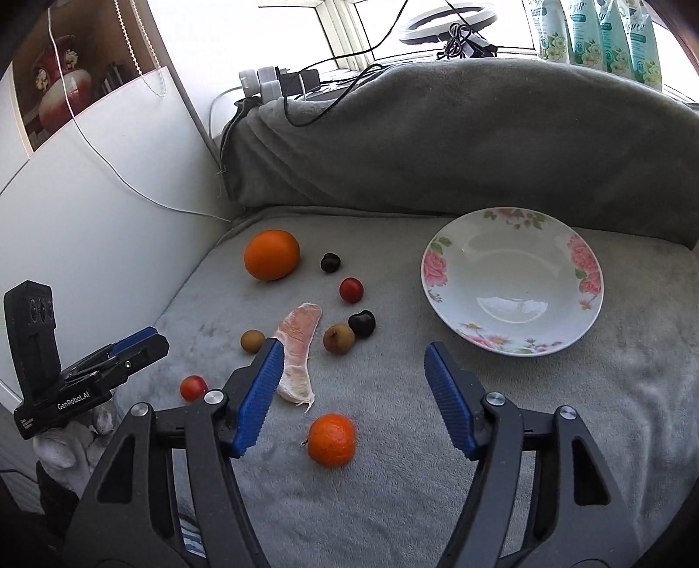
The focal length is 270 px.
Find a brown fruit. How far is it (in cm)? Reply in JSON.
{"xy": [338, 340], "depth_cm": 22.8}
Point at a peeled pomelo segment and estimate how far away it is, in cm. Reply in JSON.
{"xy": [295, 332], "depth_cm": 25.8}
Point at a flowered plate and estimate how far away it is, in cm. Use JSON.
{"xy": [508, 277], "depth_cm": 23.2}
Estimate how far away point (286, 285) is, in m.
0.336
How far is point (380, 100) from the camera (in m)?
0.241
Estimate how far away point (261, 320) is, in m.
0.303
